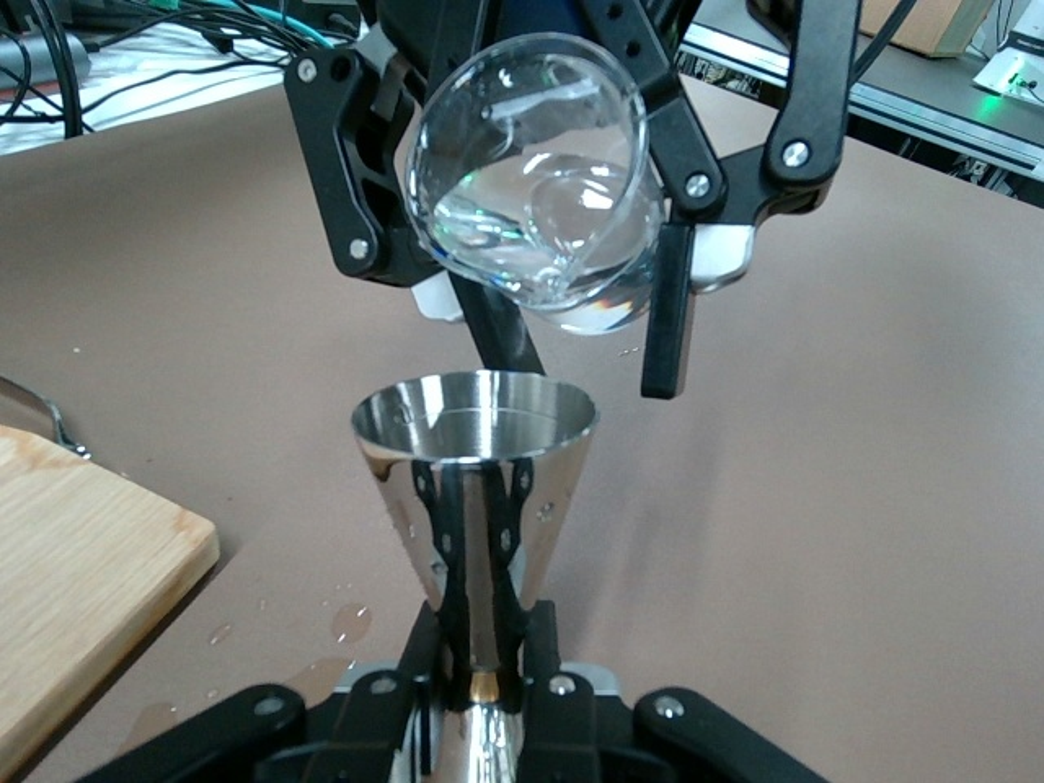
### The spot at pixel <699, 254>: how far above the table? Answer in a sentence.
It's 14.9 cm up.

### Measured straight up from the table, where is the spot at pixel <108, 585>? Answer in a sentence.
It's 1.8 cm up.

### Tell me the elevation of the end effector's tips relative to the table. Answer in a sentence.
I'd estimate 6.2 cm.

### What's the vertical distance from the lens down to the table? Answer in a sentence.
The camera is at 21.5 cm.

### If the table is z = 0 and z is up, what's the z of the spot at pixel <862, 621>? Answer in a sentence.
Its height is 0.0 cm.

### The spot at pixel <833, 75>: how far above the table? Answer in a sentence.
It's 19.3 cm up.

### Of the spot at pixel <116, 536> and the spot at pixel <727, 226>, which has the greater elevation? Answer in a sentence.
It's the spot at pixel <727, 226>.

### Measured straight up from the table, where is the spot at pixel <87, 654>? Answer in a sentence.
It's 1.7 cm up.

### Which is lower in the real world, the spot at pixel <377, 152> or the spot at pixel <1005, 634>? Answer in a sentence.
It's the spot at pixel <1005, 634>.

